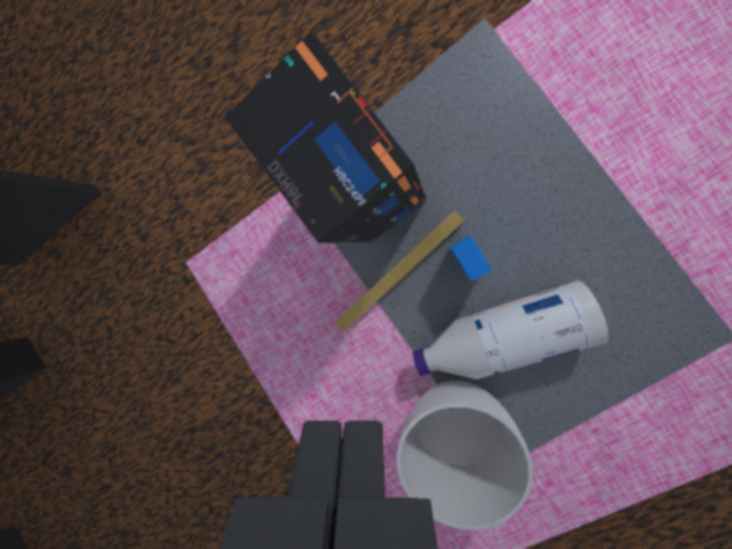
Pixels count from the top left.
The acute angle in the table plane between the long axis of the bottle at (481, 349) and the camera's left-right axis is 21°.
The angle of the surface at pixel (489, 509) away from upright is 2°.
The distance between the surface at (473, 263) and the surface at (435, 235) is 7.8 centimeters.
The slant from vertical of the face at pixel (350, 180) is 90°.
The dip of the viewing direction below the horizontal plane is 77°.
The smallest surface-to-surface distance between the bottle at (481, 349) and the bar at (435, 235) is 7.5 centimeters.
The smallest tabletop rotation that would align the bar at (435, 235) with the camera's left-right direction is 44°.
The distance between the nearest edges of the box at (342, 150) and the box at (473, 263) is 6.3 centimeters.
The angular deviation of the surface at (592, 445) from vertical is 90°.
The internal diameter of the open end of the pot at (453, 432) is 12.7 centimeters.
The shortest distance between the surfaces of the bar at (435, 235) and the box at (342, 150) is 3.4 centimeters.
